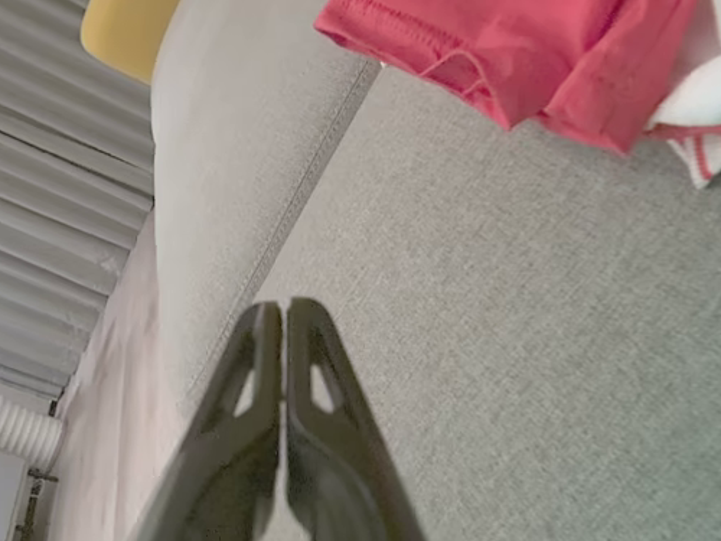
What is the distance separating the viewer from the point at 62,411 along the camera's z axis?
3661 millimetres

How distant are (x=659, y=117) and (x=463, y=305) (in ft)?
0.291

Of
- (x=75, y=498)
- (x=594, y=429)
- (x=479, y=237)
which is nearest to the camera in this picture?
(x=594, y=429)

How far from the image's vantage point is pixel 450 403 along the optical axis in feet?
0.724

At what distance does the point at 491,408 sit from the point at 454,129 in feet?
0.409

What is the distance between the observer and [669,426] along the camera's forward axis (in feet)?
0.529

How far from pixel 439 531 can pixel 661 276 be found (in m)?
0.091

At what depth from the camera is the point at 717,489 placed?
149 mm

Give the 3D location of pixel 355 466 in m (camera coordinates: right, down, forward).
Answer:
(-0.001, 0.020, 0.073)

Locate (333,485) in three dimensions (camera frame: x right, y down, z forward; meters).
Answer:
(-0.003, 0.022, 0.072)

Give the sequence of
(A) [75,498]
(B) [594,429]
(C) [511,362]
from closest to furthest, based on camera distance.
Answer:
1. (B) [594,429]
2. (C) [511,362]
3. (A) [75,498]

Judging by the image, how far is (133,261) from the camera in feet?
11.867

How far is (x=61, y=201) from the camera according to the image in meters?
3.608

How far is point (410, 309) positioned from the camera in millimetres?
258

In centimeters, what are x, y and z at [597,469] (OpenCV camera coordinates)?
(5.4, 4.6, 17.2)

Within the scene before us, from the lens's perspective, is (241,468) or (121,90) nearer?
(241,468)

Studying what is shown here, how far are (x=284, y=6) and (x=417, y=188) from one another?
588 mm

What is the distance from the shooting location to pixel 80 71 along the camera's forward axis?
3400 mm

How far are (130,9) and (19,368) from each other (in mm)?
2293

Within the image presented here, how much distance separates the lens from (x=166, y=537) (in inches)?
2.54

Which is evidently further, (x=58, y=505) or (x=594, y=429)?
(x=58, y=505)

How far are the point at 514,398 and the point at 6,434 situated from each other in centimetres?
348.1

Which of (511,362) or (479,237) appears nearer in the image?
(511,362)
